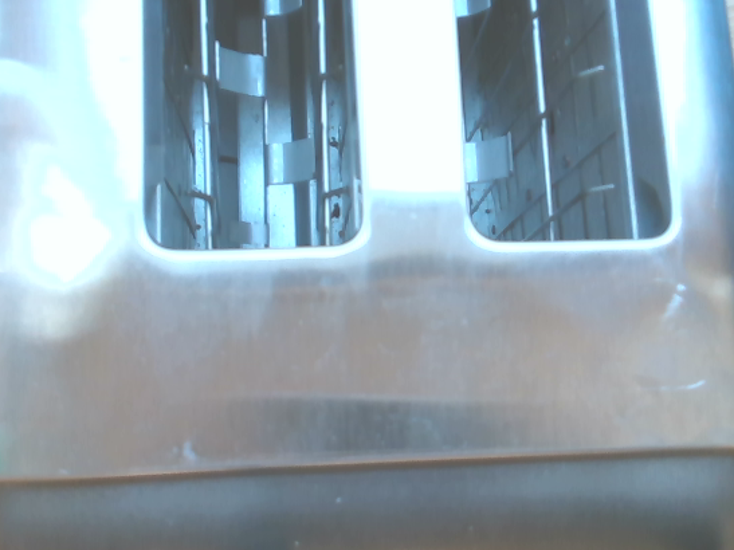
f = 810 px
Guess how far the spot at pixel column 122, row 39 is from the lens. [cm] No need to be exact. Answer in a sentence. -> The range from the camera to the spot at pixel column 122, row 39 is 14 cm.
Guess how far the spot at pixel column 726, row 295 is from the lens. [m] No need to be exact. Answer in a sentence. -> Looking through the camera, the spot at pixel column 726, row 295 is about 0.15 m away.
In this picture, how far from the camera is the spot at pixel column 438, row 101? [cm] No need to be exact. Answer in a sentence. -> Looking through the camera, the spot at pixel column 438, row 101 is about 14 cm away.
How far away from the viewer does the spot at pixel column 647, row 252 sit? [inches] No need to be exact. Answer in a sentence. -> The camera is separated from the spot at pixel column 647, row 252 by 6 in.
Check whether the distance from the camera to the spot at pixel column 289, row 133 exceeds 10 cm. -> Yes
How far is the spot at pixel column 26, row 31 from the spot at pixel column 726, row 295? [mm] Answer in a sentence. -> Going straight from the spot at pixel column 26, row 31 to the spot at pixel column 726, row 295 covers 130 mm.
